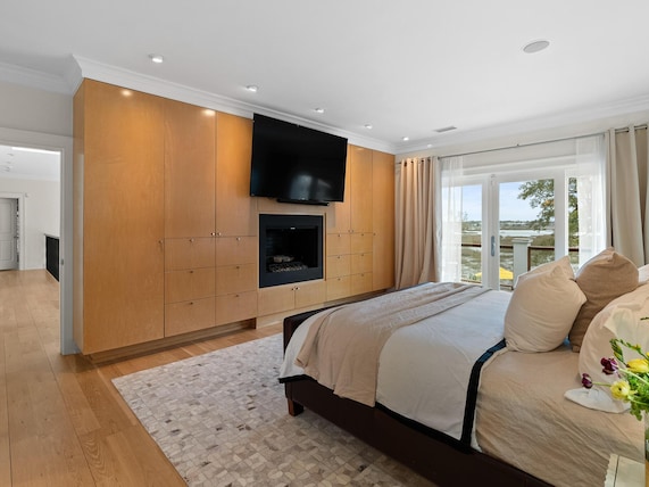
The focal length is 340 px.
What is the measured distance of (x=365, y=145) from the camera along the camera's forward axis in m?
5.42

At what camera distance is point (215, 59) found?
286 centimetres

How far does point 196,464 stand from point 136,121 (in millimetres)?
2850

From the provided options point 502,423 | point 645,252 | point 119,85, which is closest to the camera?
point 502,423

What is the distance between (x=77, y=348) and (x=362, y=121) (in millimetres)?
4098

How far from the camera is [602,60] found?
9.55ft

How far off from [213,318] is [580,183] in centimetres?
455

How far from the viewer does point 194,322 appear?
3.58 metres

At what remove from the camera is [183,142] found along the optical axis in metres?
3.43

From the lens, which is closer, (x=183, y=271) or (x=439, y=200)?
(x=183, y=271)

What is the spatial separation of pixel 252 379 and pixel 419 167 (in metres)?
4.17

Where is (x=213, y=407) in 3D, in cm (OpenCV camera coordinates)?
(-77, 113, 235)

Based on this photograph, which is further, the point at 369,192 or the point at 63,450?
the point at 369,192

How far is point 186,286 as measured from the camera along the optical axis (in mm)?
3501

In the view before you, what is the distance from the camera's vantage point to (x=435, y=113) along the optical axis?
4.21m

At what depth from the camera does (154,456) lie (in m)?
1.86

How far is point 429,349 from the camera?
5.47 feet

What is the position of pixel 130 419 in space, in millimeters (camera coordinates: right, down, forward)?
(-1267, 1142, 2213)

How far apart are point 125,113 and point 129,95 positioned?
173mm

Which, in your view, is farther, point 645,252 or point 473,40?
point 645,252

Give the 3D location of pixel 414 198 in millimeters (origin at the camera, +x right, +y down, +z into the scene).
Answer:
(1455, -731, 5623)

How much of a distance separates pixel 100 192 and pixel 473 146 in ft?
15.5

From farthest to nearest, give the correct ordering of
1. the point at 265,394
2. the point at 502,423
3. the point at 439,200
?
the point at 439,200
the point at 265,394
the point at 502,423
